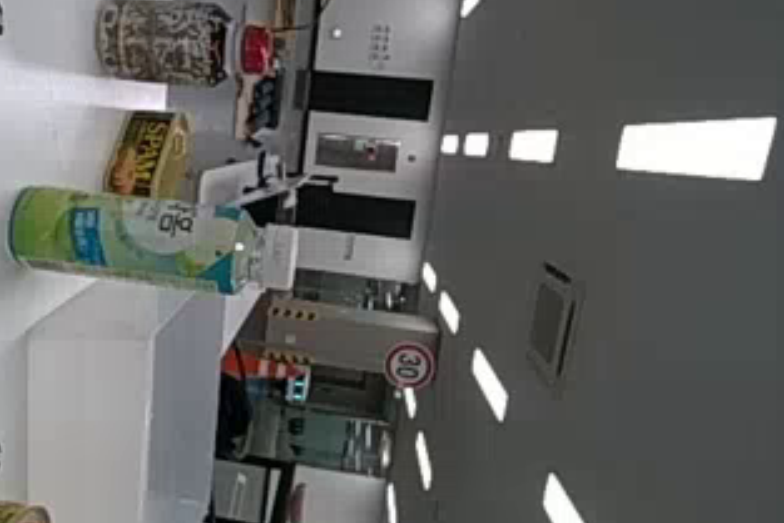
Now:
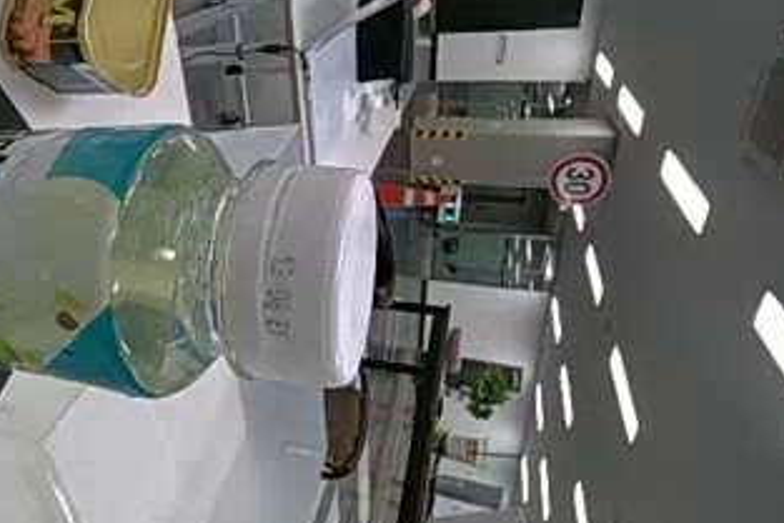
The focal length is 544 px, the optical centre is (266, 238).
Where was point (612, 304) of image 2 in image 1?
[439, 489]
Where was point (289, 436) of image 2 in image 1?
[184, 489]
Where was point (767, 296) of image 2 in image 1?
[551, 478]
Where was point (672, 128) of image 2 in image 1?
[480, 328]
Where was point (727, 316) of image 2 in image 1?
[523, 497]
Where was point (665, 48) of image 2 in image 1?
[471, 265]
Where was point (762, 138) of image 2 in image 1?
[538, 343]
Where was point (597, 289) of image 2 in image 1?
[426, 475]
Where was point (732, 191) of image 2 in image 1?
[523, 385]
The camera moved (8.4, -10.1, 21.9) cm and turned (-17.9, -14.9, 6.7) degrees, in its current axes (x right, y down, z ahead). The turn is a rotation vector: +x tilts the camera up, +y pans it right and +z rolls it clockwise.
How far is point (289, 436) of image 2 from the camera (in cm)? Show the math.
Match in image 1: (184, 489)
Lens distortion: small
With the camera's turn undone = (184, 489) rotated by (17.9, 14.9, -6.7) degrees = (346, 302)
Disparity in y = 302 - 436 = -134 px
Pixels from centre = 302 - 238 = 64 px
Depth = (focal length × move down - pixels from centre × move ahead) / disparity = (544 × (-10.1) - 64 × 21.9) / (-134) = (-5494.4 - 1401.6) / (-134) = -6896 / (-134) = 51.5 cm
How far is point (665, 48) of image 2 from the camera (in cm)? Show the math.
Match in image 1: (471, 265)
Lens distortion: small
With the camera's turn undone = (471, 265) rotated by (17.9, 14.9, -6.7) degrees = (661, 42)
Disparity in y = 42 - 48 = -6 px, too small to triangulate
Estimated depth ≈ 532.5 cm
